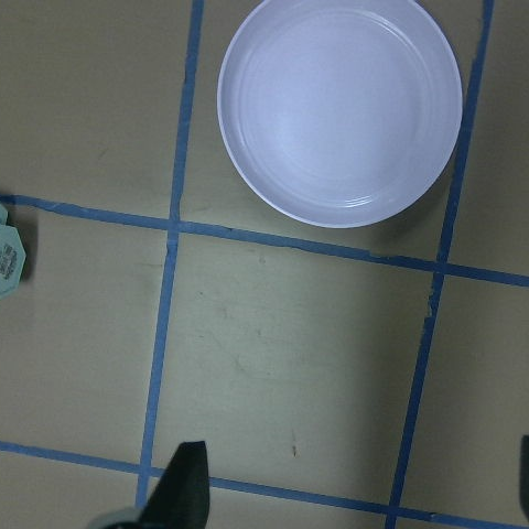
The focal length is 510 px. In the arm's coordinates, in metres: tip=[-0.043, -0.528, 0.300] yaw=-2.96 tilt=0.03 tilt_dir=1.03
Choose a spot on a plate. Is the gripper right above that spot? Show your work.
Plate: at (342, 99)
Spot straight below the gripper: (342, 285)
Offset right in the picture ≈ 0.000 m
Offset up in the picture ≈ 0.163 m
Picture right, in the arm's axes = (cos(yaw), sin(yaw)) = (cos(-2.96), sin(-2.96)) = (-0.984, -0.181)
Picture up, in the arm's axes = (-sin(yaw), cos(yaw)) = (0.181, -0.984)
Move = offset right × picture right + offset up × picture up = 0.000 × (-0.984, -0.181) + 0.163 × (0.181, -0.984) = (0.030, -0.160) m
Goal = tip + move = (-0.043, -0.528) + (0.030, -0.160) = (-0.013, -0.688) m
Distance to move = √(0.030² + (-0.160)²) = 0.163 m
Lined up (within 0.02 m)? 0.163 ≥ 0.02, so no
